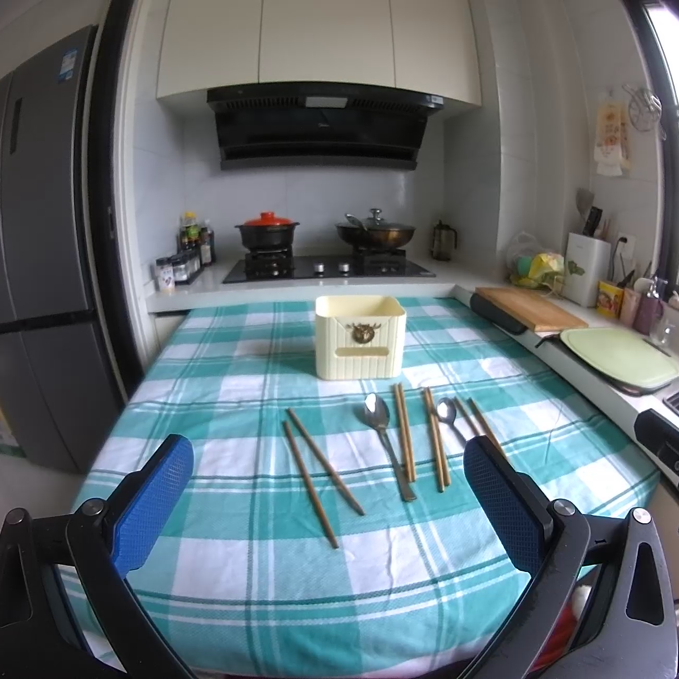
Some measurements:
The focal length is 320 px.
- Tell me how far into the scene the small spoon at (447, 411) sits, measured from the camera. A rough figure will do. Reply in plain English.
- The small spoon at (447, 411) sits about 481 millimeters away.
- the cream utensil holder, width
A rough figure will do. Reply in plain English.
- Something like 158 millimeters.
